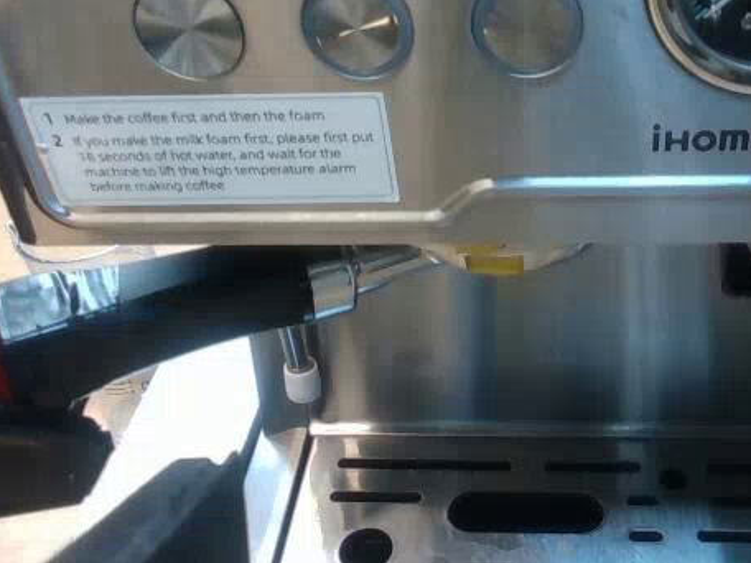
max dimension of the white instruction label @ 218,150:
70 mm
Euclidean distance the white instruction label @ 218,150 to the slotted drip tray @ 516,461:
218 mm
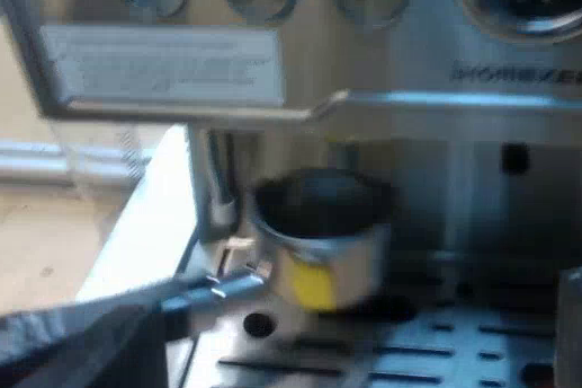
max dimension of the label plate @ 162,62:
72 mm
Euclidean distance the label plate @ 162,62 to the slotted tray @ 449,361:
221 mm
